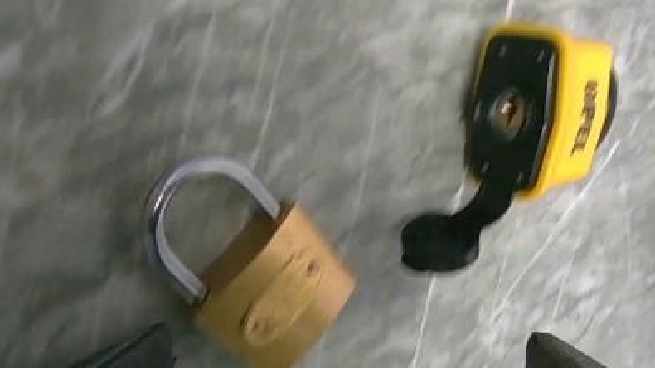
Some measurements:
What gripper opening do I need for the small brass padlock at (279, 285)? about 34 millimetres
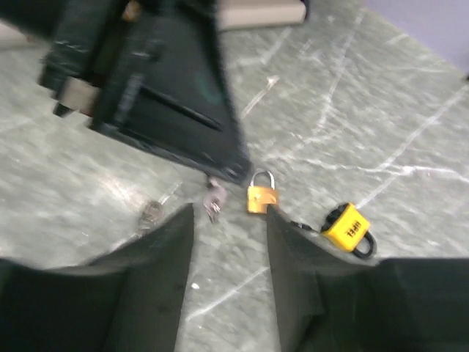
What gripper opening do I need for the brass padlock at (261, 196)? about 35 millimetres
